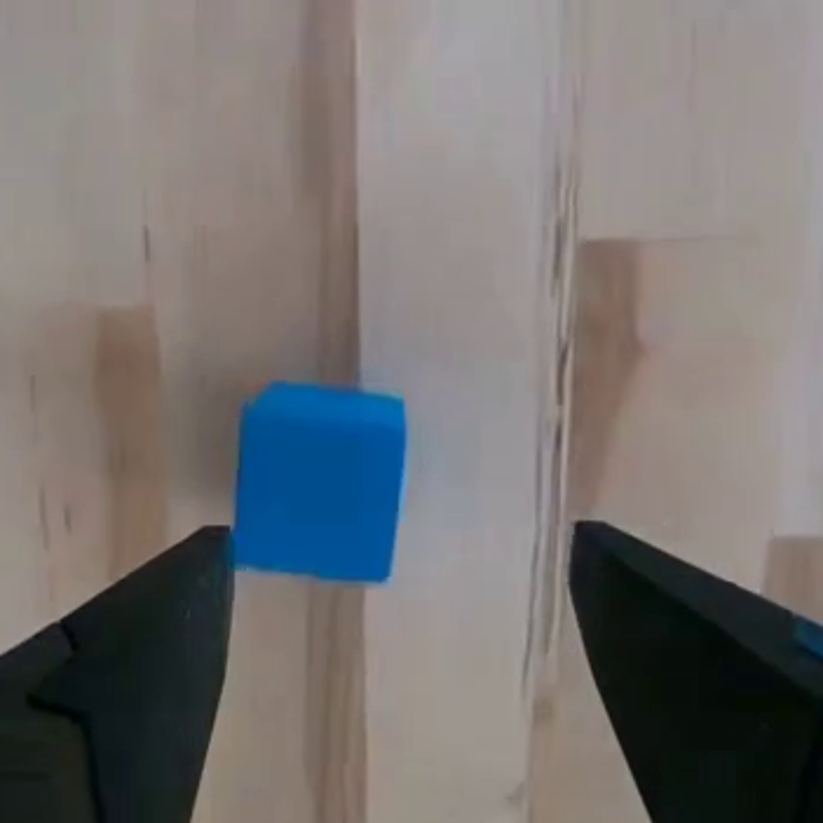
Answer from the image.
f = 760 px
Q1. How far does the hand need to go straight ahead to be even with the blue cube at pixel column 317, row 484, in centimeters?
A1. 3.0 centimeters

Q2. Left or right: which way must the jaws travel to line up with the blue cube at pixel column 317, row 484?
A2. left

